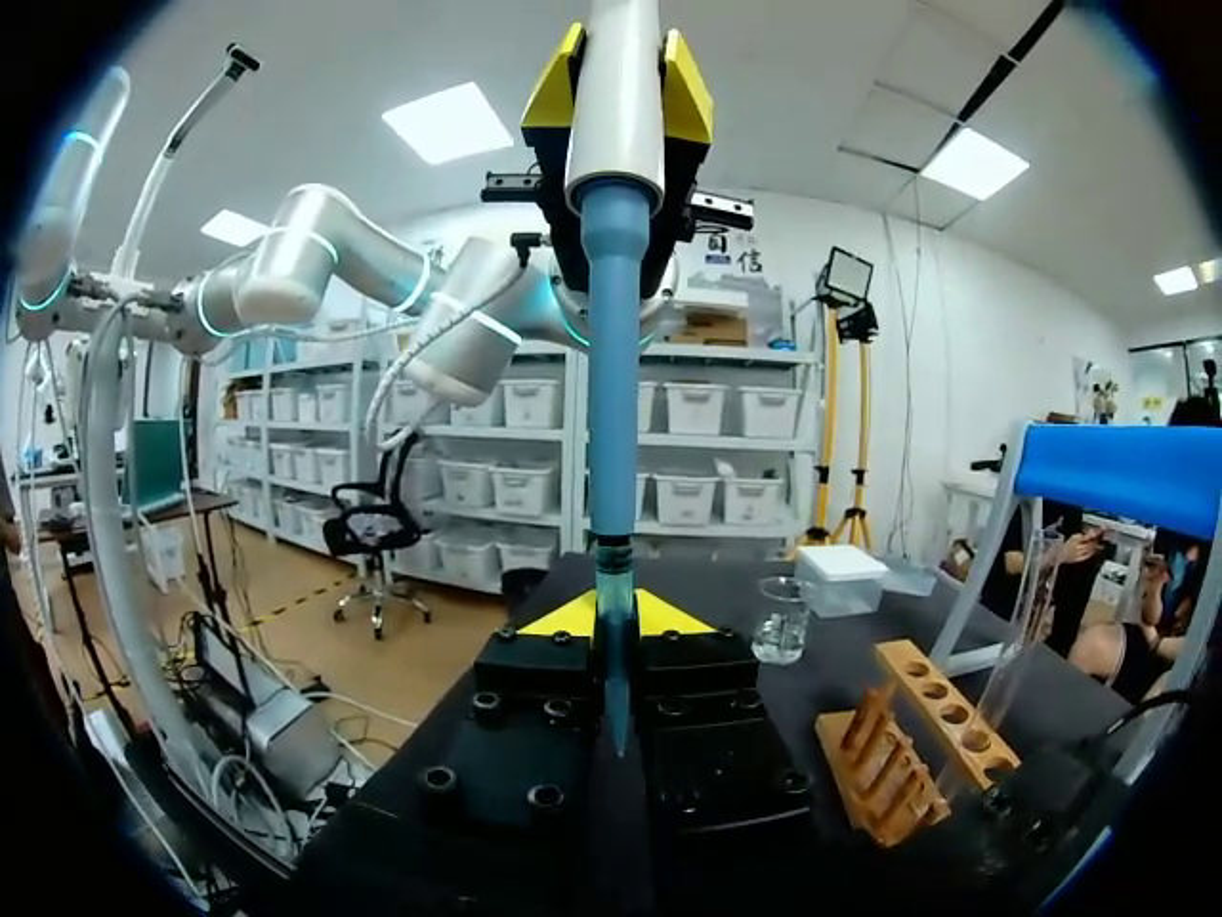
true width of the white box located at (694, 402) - 24.8cm
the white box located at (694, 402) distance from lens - 181.6cm
